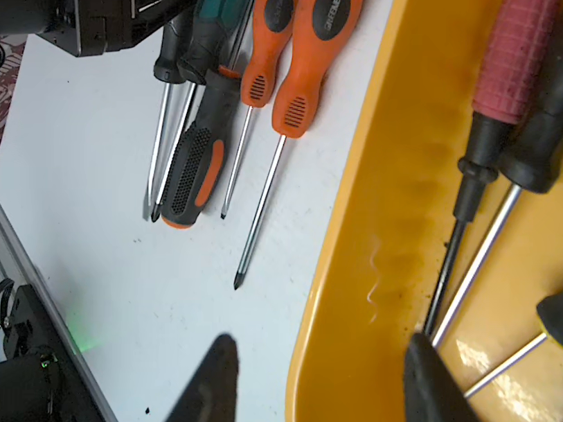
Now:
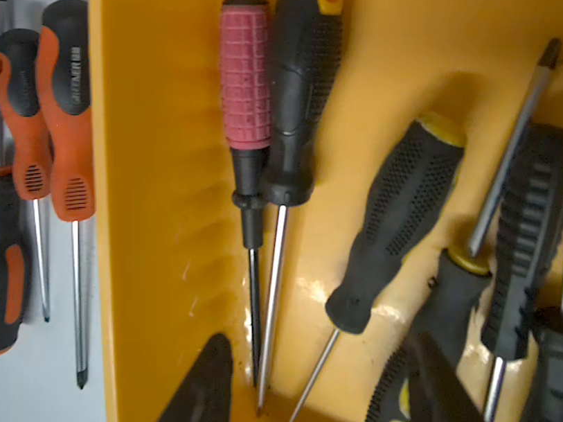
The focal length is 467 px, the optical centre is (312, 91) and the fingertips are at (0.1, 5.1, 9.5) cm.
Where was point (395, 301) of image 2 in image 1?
out of view
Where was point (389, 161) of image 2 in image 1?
out of view
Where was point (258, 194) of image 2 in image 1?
[491, 167]
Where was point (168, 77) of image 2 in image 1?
[445, 23]
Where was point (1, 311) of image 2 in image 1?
[195, 192]
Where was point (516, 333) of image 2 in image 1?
out of view
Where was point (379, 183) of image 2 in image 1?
out of view
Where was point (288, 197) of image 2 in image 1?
[531, 179]
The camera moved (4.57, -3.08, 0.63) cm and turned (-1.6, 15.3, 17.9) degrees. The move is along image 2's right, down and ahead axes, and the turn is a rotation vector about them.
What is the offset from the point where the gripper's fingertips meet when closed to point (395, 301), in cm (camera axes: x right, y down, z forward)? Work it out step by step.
In image 1: out of view, so can't triangulate
Estimated depth ≈ 18.2 cm
Right of the camera ≈ 3.2 cm
Down from the camera ≈ 7.6 cm
From the fingertips = (right, down, depth) − fingertips = (3.2, 7.6, 18.2) − (0.1, 5.1, 9.5) = (3.1, 2.5, 8.7) cm
Between the fingers? no
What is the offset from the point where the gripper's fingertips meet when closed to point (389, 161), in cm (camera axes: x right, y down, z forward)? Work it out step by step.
In image 1: out of view, so can't triangulate
Estimated depth ≈ 15.5 cm
Right of the camera = (x − centre x) × depth / focal length = (389 − 312) × 15.5 / 467 = 2.6 cm
Down from the camera = (y − centre y) × depth / focal length = (161 − 91) × 15.5 / 467 = 2.3 cm
From the fingertips = (right, down, depth) − fingertips = (2.6, 2.3, 15.5) − (0.1, 5.1, 9.5) = (2.5, -2.8, 6.0) cm
Between the fingers? no
